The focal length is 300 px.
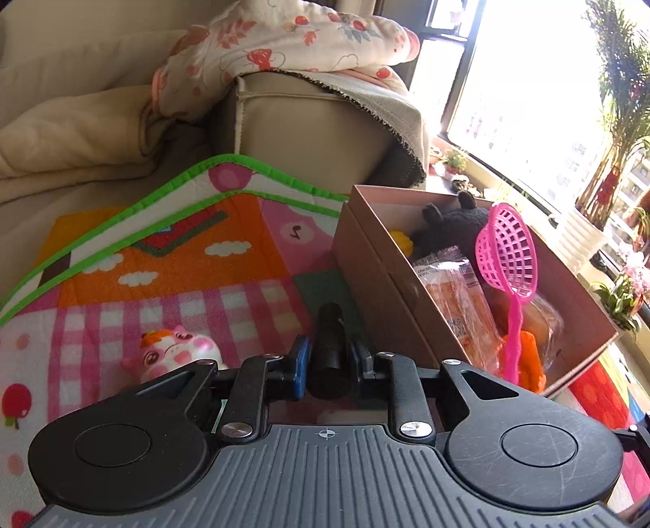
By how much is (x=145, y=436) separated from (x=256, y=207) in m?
0.263

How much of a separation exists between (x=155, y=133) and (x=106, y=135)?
0.091m

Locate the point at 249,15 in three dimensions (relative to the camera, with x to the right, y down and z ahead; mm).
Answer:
(-100, -330, 285)

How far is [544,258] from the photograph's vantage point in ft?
0.807

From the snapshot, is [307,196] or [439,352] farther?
[307,196]

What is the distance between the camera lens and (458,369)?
0.085 m

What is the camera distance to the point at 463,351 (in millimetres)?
126

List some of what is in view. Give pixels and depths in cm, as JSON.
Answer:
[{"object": "box", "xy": [378, 276], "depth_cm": 19.5}, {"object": "pink pig toy", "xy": [179, 349], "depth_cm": 13.2}, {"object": "black cylinder", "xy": [330, 349], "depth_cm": 12.8}]

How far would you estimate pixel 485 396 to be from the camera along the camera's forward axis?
0.246ft

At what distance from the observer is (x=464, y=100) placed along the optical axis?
7.005 feet

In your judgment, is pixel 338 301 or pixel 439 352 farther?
pixel 338 301

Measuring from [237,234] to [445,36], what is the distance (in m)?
2.941

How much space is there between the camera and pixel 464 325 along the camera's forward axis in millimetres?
173

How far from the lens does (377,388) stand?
94mm

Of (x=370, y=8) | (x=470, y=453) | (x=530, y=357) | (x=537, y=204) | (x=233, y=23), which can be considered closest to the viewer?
(x=470, y=453)

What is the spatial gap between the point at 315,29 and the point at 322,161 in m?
0.189

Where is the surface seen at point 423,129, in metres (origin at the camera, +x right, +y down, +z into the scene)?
(0.116, -0.163, 0.319)

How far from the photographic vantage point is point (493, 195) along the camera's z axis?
171.7 cm
